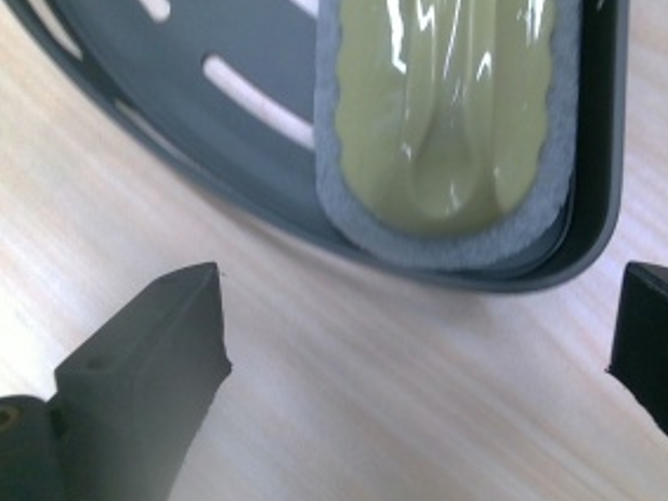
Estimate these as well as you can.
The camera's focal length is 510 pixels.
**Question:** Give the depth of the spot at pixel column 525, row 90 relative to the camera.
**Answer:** 13.9 cm

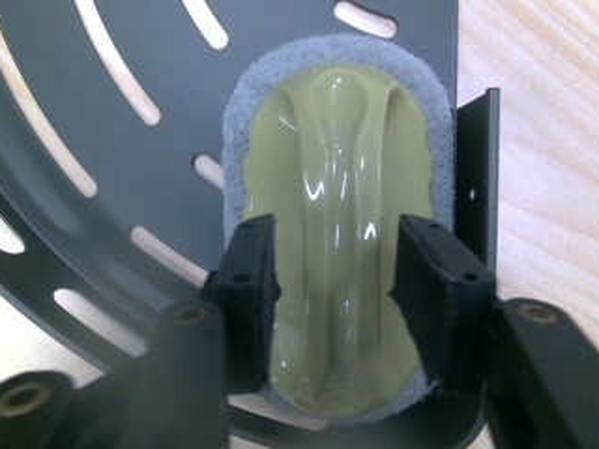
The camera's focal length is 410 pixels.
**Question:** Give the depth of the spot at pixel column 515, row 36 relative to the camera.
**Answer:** 15.4 cm

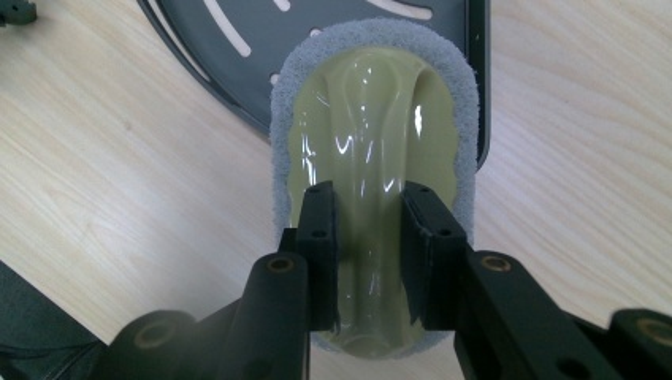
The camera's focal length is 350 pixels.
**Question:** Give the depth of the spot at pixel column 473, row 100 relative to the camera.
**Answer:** 13.8 cm

